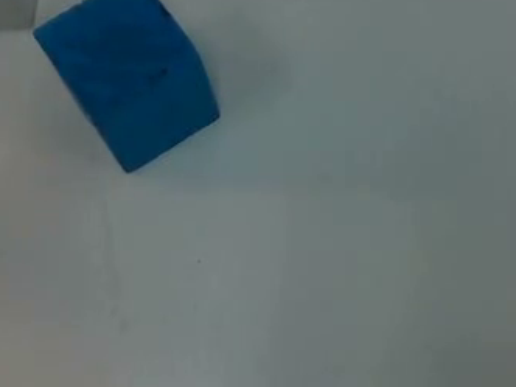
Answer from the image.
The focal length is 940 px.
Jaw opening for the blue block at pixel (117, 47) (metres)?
I'd estimate 0.050 m.
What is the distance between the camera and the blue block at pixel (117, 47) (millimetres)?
Its depth is about 373 mm.
